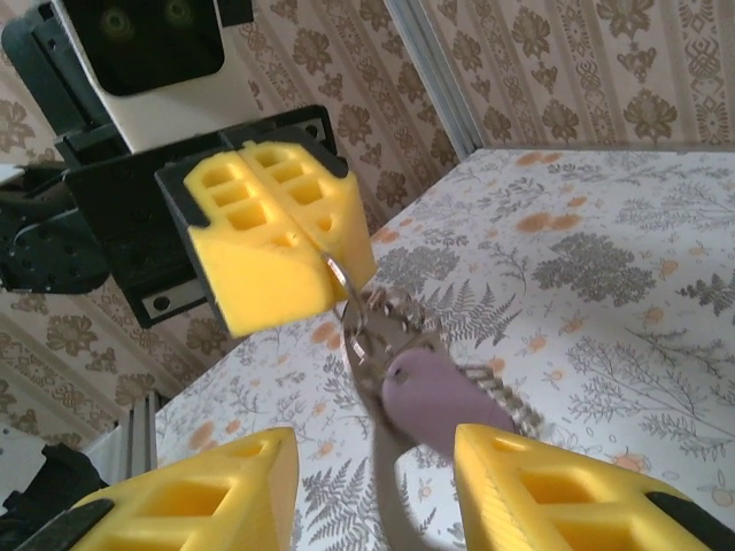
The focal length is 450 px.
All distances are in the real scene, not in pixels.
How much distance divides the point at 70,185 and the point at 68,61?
0.088 metres

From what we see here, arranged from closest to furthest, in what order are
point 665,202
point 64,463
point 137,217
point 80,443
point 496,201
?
point 137,217 → point 64,463 → point 665,202 → point 496,201 → point 80,443

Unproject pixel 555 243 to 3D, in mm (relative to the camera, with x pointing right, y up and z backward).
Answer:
(206, 35, -499)

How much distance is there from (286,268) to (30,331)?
0.719 meters

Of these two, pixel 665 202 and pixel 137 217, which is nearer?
pixel 137 217

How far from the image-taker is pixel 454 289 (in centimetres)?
53.2

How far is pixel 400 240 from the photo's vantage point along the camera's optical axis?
27.63 inches

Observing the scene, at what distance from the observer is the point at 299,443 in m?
0.465

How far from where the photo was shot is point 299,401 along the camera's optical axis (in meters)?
0.520

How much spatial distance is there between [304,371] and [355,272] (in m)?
0.463

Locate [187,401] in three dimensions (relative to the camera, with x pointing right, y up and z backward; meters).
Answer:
(-0.271, -0.186, -0.660)

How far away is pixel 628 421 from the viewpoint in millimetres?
309

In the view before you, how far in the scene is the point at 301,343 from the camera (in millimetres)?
616

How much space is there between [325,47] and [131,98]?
66.5 cm

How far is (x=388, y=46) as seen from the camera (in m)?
0.781

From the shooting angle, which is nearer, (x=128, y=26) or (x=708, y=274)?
(x=128, y=26)

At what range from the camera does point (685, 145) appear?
0.537 meters
